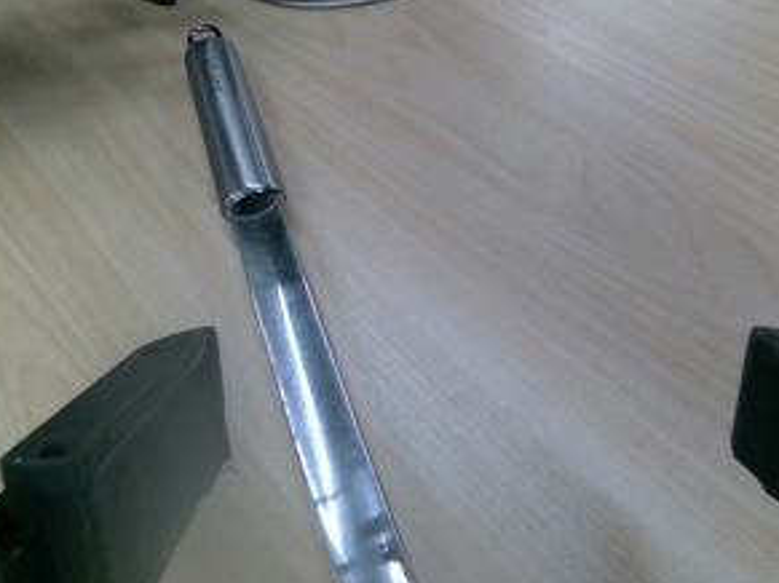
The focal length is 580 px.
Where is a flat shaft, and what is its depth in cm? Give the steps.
Location: (303, 383)
Opposite edges: (265, 348), (323, 328)
Span in the image = √((323 − 265)² + (348 − 328)²) = 61 px
Actual span ≈ 1.8 cm
Distance = focal length × actual span / span in the image = 580 × 1.8 / 61 = 17.1 cm
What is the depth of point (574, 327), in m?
0.17
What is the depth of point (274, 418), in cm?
16.3
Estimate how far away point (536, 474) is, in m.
0.15
